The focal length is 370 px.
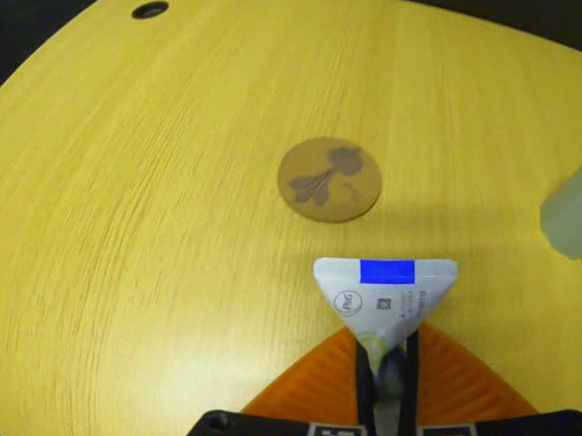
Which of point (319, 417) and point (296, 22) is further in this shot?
point (296, 22)

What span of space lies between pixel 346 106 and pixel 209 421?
0.296 metres

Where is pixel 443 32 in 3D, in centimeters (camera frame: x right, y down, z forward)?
(18.3, -27.0, 38.2)

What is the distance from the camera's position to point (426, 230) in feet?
0.822

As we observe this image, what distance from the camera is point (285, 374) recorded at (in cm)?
11.2

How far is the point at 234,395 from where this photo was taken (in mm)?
201

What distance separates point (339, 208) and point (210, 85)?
0.187m

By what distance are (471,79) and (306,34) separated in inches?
7.70

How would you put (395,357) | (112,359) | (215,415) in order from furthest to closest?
(112,359)
(395,357)
(215,415)

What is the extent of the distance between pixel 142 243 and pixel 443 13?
1.611 feet

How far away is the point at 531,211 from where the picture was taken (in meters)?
0.255

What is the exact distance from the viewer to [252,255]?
0.246 metres

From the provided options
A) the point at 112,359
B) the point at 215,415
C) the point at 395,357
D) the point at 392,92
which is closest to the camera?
the point at 215,415

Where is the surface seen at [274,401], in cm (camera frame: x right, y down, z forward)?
(-0.9, 6.1, 9.6)

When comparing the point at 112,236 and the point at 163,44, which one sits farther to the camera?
the point at 163,44

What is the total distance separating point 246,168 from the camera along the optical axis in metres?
0.278

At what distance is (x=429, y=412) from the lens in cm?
8.3

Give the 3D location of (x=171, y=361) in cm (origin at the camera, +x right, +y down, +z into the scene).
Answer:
(-8.3, 10.3, 21.3)

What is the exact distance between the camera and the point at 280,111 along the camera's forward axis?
0.307 m

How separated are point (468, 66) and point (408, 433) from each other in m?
0.413

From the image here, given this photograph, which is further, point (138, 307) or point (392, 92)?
point (392, 92)

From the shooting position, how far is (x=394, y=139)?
0.292 metres

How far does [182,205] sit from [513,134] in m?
0.306
